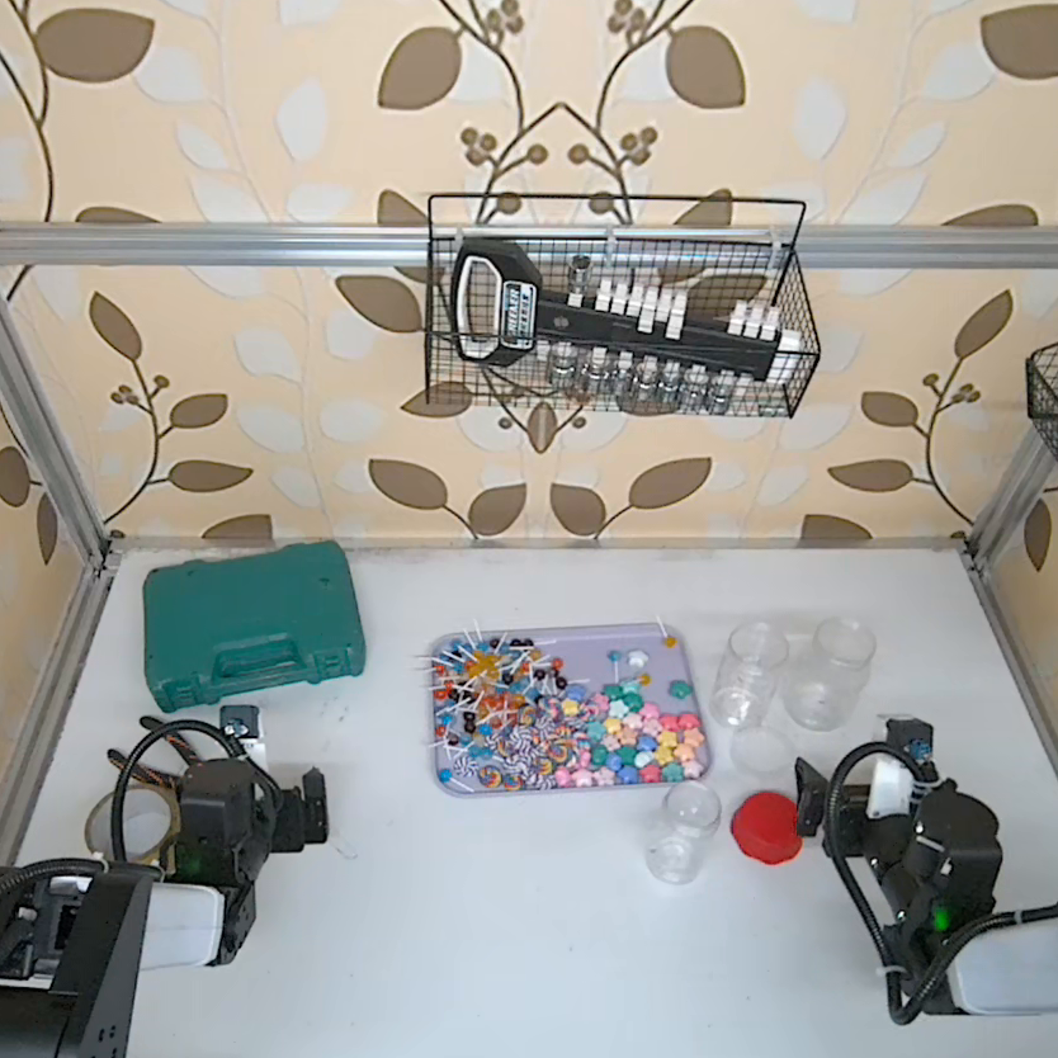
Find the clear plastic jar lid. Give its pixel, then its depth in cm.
(757, 752), 104.0 cm
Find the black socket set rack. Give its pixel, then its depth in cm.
(500, 308), 87.3 cm
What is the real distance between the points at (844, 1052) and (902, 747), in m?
0.302
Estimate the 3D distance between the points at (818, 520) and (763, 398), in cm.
38.3
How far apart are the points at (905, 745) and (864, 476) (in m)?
0.504
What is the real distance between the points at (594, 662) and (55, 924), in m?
0.699
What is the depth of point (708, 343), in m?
0.840
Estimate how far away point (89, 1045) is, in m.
0.457
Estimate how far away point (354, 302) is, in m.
1.000
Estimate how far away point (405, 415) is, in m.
1.109
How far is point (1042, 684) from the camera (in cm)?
114.6
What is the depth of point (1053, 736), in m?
1.095
